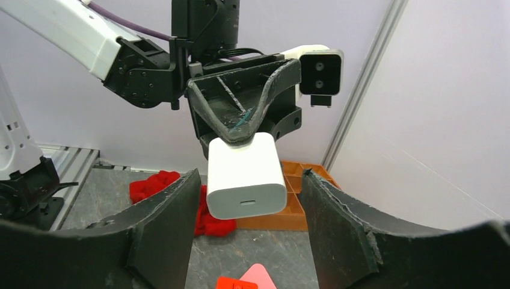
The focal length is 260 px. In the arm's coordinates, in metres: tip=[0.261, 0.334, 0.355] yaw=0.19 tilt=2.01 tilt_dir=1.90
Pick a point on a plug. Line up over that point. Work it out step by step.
Plug: at (245, 175)
Going straight down, the gripper lands at: (250, 174)
Offset right in the image ~ -0.004 m
Offset up in the image ~ -0.012 m
Image right, in the arm's axes = (cos(yaw), sin(yaw)) = (cos(0.19), sin(0.19)) = (0.982, 0.189)
Image up, in the arm's axes = (-sin(yaw), cos(yaw)) = (-0.189, 0.982)
Move = offset right * image right + offset up * image up = -0.004 * (0.982, 0.189) + (-0.012) * (-0.189, 0.982) = (-0.002, -0.013) m
New position = tip + move = (0.261, 0.334) + (-0.002, -0.013) = (0.259, 0.321) m
Length of the move = sqrt((-0.002)**2 + (-0.013)**2) = 0.013 m
Lined up before the move (within 0.02 m)? 0.013 < 0.02, so yes
